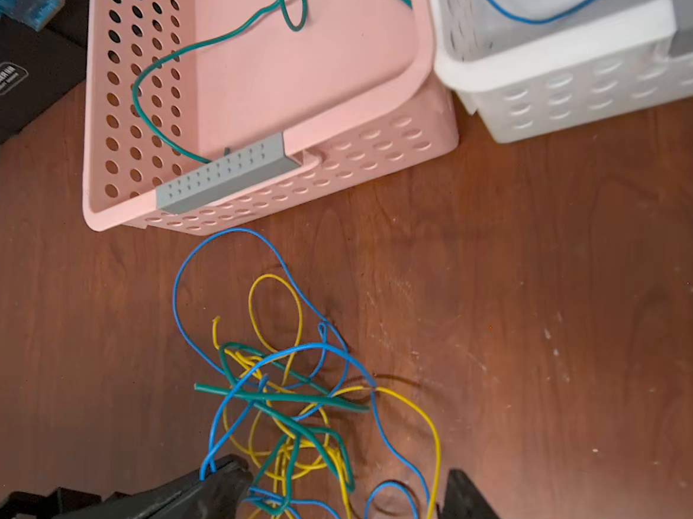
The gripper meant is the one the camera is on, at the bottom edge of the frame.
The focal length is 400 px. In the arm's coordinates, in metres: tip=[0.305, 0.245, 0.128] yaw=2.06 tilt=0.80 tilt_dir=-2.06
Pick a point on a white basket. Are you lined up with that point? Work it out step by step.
White basket: at (579, 70)
Spot straight below the gripper: (461, 418)
Offset right in the picture ≈ 0.060 m
Offset up in the picture ≈ 0.112 m
Picture right, in the arm's axes = (cos(yaw), sin(yaw)) = (cos(2.06), sin(2.06)) = (-0.470, 0.883)
Picture up, in the arm's axes = (-sin(yaw), cos(yaw)) = (-0.883, -0.470)
Move = offset right × picture right + offset up × picture up = 0.060 × (-0.470, 0.883) + 0.112 × (-0.883, -0.470) = (-0.127, 0.000) m
Goal = tip + move = (0.305, 0.245) + (-0.127, 0.000) = (0.178, 0.245) m
Length of the move = √((-0.127)² + 0.000²) = 0.127 m
Lined up (within 0.02 m)? 0.127 ≥ 0.02, so no
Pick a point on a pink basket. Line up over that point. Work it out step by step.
Pink basket: at (334, 85)
Spot straight below the gripper: (461, 418)
Offset right in the picture ≈ -0.068 m
Offset up in the picture ≈ 0.185 m
Picture right, in the arm's axes = (cos(yaw), sin(yaw)) = (cos(2.06), sin(2.06)) = (-0.470, 0.883)
Picture up, in the arm's axes = (-sin(yaw), cos(yaw)) = (-0.883, -0.470)
Move = offset right × picture right + offset up × picture up = -0.068 × (-0.470, 0.883) + 0.185 × (-0.883, -0.470) = (-0.131, -0.147) m
Goal = tip + move = (0.305, 0.245) + (-0.131, -0.147) = (0.174, 0.098) m
Length of the move = √((-0.131)² + (-0.147)²) = 0.197 m
Lined up to begin with (within 0.02 m)? 0.197 ≥ 0.02, so no
